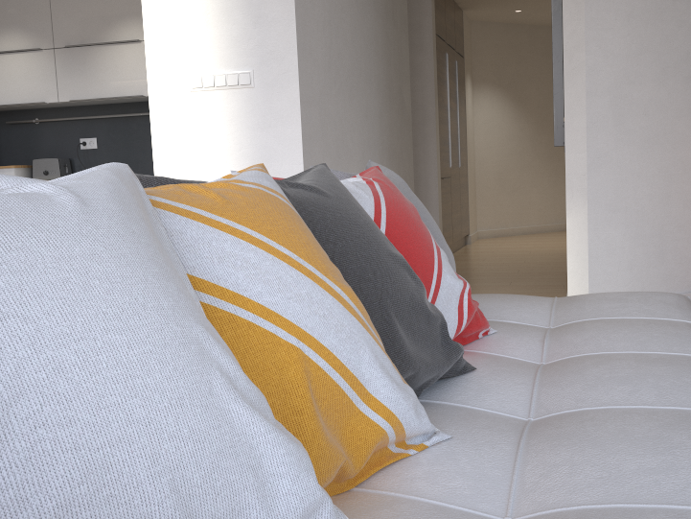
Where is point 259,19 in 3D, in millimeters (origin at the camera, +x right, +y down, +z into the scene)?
(-388, -1083, 3884)

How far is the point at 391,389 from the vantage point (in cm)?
109

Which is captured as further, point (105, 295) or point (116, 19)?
point (116, 19)

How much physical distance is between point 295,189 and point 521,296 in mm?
1246

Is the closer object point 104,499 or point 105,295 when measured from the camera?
point 104,499

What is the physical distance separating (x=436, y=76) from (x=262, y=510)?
696 centimetres

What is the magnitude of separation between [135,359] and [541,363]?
1266mm

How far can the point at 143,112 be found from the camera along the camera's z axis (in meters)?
6.73

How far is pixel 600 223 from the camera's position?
13.8 feet

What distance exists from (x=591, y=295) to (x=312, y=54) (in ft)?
7.04

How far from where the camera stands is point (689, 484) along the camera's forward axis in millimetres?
996

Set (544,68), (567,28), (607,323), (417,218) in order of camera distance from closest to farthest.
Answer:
(417,218) < (607,323) < (567,28) < (544,68)

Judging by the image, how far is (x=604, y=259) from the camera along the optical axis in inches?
167

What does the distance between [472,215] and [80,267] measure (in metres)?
9.02

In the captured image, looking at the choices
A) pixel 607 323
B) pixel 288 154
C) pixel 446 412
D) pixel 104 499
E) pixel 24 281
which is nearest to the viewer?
pixel 104 499

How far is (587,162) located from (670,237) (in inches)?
28.8

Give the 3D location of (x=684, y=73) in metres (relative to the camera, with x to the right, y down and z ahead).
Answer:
(1.80, -0.98, 4.44)

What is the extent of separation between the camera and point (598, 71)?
413 centimetres

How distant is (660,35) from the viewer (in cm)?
433

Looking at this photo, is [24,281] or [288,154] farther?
[288,154]

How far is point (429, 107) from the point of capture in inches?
288

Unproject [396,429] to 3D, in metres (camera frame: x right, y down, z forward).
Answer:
(0.07, 0.22, 1.09)

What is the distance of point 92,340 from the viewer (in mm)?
653
